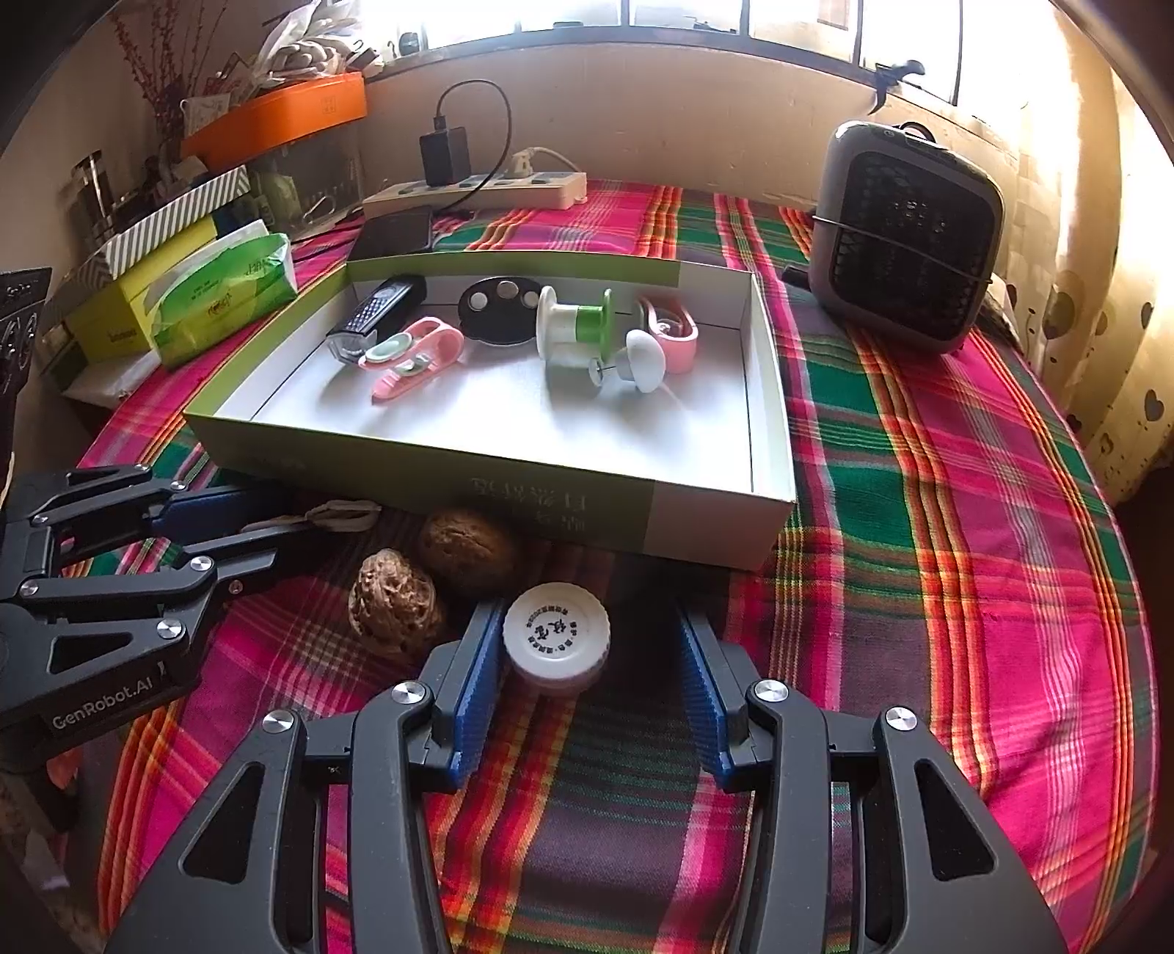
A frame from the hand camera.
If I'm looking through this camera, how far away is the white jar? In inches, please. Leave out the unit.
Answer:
4.1
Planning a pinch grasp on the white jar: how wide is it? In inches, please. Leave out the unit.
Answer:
1.0
